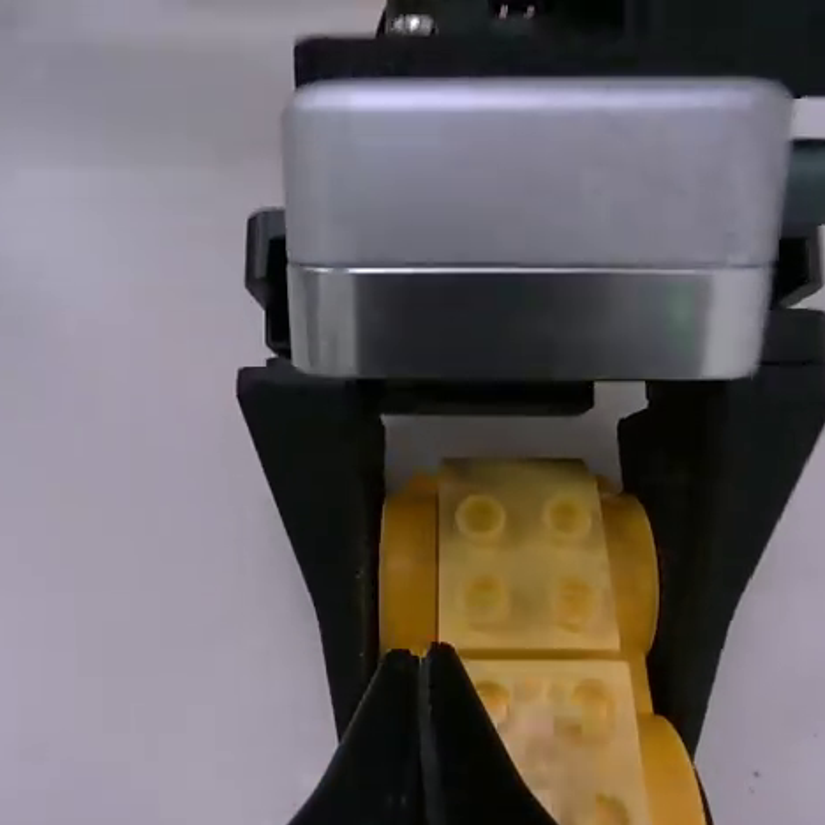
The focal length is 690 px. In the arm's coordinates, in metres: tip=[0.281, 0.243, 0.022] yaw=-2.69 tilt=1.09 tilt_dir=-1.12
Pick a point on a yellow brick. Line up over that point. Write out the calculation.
Yellow brick: pixel (524, 556)
Going straight down, the gripper lands at: (419, 773)
Error right in the image ≈ 0.019 m
Error up in the image ≈ 0.028 m
Image right, in the arm's axes = (cos(yaw), sin(yaw)) = (cos(-2.69), sin(-2.69)) = (-0.900, -0.436)
Image up, in the arm's axes = (-sin(yaw), cos(yaw)) = (0.436, -0.900)
Move = error right * image right + error up * image up = 0.019 * (-0.900, -0.436) + 0.028 * (0.436, -0.900) = (-0.005, -0.033) m
New position = tip + move = (0.281, 0.243) + (-0.005, -0.033) = (0.276, 0.210) m
Length of the move = sqrt((-0.005)^2 + (-0.033)^2) = 0.033 m
Lined up before moving (within 0.02 m)? 0.033 >= 0.02, so no
